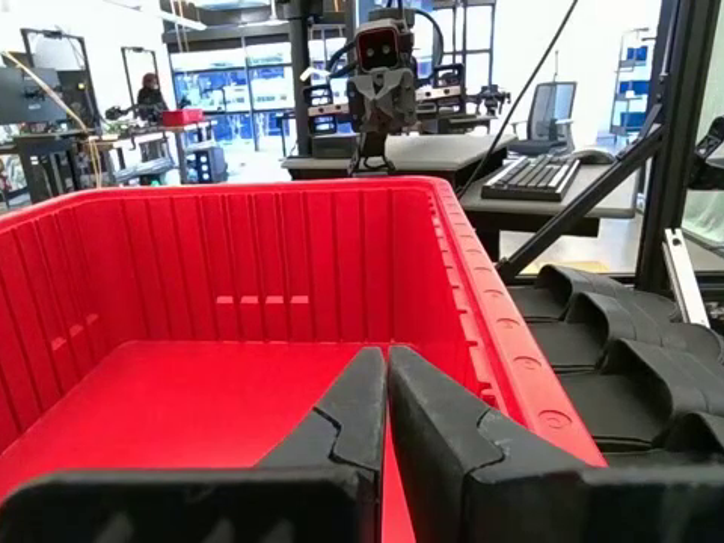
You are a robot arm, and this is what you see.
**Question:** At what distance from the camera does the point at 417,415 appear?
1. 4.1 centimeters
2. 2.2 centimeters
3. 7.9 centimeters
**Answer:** 3.

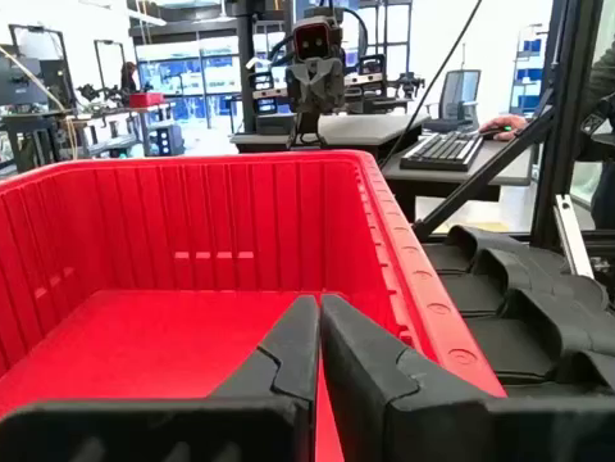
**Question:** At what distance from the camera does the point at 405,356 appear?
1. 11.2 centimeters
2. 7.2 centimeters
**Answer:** 2.

